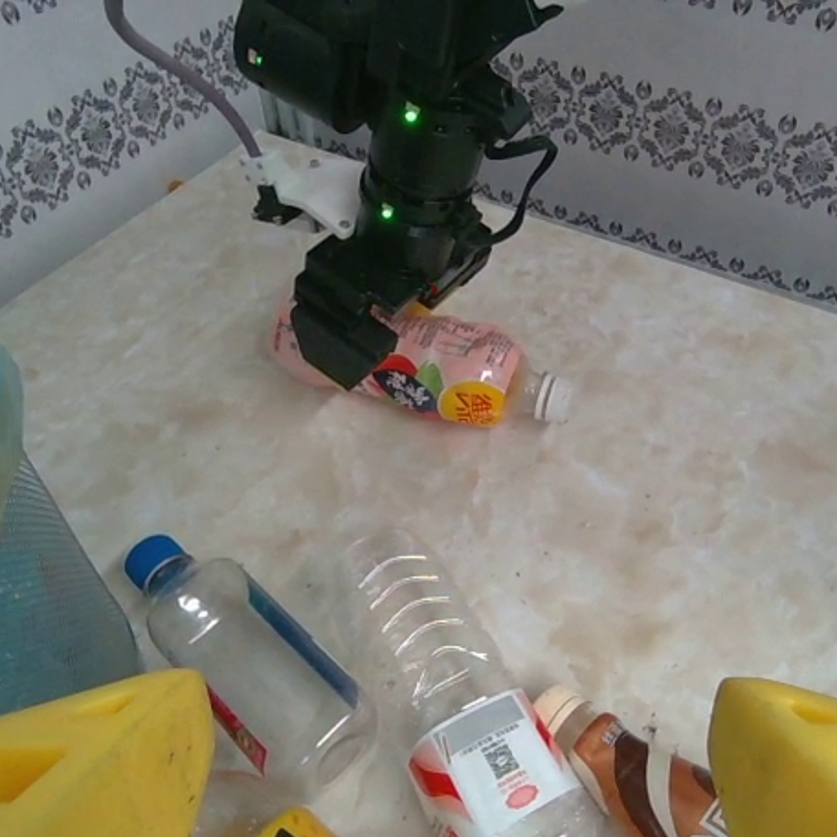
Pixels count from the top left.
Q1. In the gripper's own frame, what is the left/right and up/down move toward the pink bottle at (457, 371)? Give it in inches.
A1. 0.1 in to the left and 3.4 in down

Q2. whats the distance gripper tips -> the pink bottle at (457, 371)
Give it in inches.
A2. 14.6 in

